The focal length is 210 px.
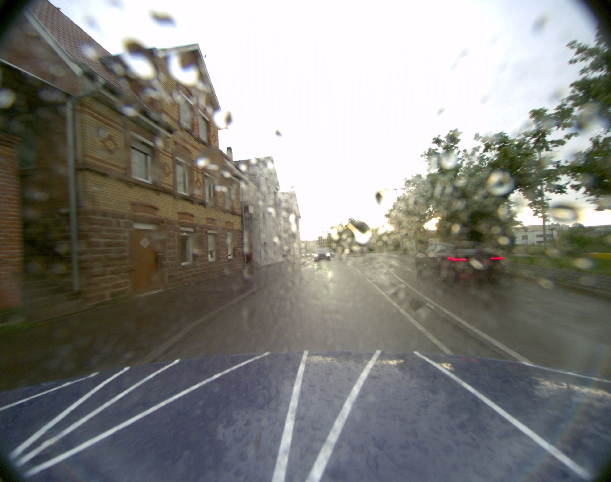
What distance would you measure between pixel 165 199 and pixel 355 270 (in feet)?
32.6

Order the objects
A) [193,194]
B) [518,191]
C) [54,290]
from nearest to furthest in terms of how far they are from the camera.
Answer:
[54,290] < [193,194] < [518,191]

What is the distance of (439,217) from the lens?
17058 mm

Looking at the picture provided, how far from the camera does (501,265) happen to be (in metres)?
6.05

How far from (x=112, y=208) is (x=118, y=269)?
1.71m

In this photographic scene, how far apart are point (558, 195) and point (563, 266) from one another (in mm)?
4161

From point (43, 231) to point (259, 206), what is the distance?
12490 millimetres

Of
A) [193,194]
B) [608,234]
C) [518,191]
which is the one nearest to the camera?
[193,194]

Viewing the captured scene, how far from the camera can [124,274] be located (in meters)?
6.19

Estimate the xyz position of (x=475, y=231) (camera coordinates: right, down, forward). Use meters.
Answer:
(10.40, -0.75, 13.20)

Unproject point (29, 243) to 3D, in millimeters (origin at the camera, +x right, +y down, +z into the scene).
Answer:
(-6917, -12, 5345)

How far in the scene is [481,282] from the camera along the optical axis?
613 centimetres

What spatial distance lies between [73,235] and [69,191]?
3.53 feet

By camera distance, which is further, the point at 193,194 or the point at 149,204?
the point at 193,194

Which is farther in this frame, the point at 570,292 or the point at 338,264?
the point at 338,264

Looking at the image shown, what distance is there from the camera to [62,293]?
17.5 ft

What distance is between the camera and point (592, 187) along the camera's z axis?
257 inches

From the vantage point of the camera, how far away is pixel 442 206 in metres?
13.7

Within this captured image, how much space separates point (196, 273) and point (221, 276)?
204 cm

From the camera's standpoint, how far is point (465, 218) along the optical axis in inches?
491

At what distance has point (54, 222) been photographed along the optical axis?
5.31 meters

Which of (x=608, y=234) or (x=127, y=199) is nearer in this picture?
(x=127, y=199)

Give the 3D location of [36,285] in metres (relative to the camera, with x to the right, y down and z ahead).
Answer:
(-6.68, 1.05, 5.30)
